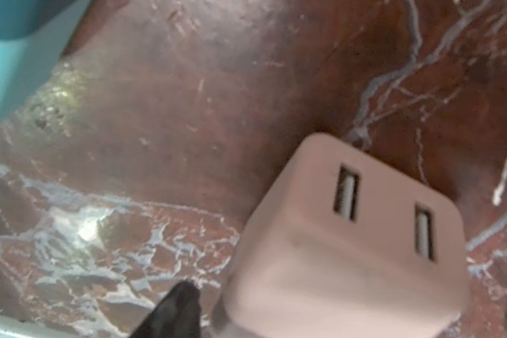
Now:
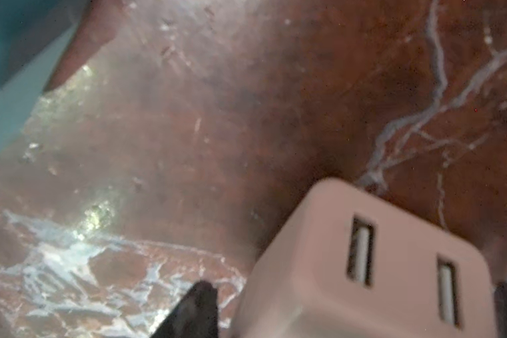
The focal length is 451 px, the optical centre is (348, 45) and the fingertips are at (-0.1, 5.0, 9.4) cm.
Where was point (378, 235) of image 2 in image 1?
[362, 182]
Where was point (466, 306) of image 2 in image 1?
[439, 246]
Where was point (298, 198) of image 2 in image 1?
[291, 152]
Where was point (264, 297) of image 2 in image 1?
[260, 234]
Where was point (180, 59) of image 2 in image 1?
[186, 23]
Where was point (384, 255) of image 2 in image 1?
[367, 198]
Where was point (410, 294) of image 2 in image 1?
[390, 232]
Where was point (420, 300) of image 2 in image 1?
[400, 238]
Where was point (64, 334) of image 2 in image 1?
[71, 302]
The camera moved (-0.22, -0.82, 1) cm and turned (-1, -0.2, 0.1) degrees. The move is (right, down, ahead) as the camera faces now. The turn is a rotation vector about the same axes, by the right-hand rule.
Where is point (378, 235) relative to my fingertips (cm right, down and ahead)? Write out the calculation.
In image 1: (362, 182)
Lens distortion: small
With the camera's turn undone = (362, 182) rotated by (1, 0.2, -0.1) degrees = (364, 173)
Shift in y = 173 - 235 = -62 px
Pixels from centre = 173 - 45 = 128 px
Depth = (focal length × move down - pixels from centre × move ahead) / shift = (451 × (-0.82) - 128 × 1) / (-62) = (-369.82 - 128) / (-62) = -497.82 / (-62) = 8.0 cm
Right of the camera ≈ 0.5 cm
Down from the camera ≈ 3.2 cm
From the fingertips = (right, down, depth) - fingertips = (0.5, 3.2, 8.0) - (-0.1, 5.0, 9.4) = (0.6, -1.8, -1.4) cm
Between the fingers? no
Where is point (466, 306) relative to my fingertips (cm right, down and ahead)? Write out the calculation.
In image 1: (439, 246)
Lens distortion: small
With the camera's turn undone = (439, 246) rotated by (1, 0.2, -0.1) degrees = (440, 237)
Shift in y = 237 - 306 = -69 px
Pixels from centre = 237 - 45 = 192 px
Depth = (focal length × move down - pixels from centre × move ahead) / shift = (451 × (-0.82) - 192 × 1) / (-69) = (-369.82 - 192) / (-69) = -561.82 / (-69) = 8.1 cm
Right of the camera ≈ 2.1 cm
Down from the camera ≈ 4.4 cm
From the fingertips = (right, down, depth) - fingertips = (2.1, 4.4, 8.1) - (-0.1, 5.0, 9.4) = (2.2, -0.6, -1.3) cm
Between the fingers? maybe
